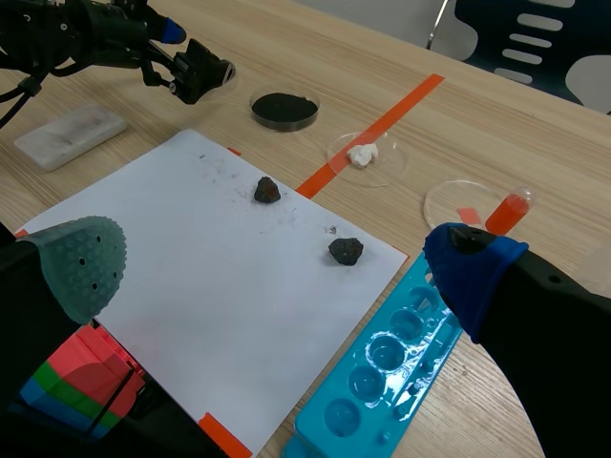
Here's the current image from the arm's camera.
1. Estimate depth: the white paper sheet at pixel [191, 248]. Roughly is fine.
around 342 millimeters
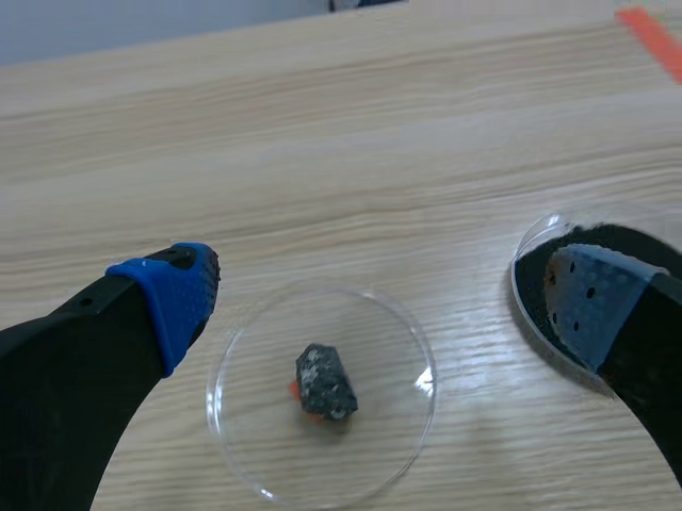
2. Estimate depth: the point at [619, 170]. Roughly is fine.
around 218 millimeters
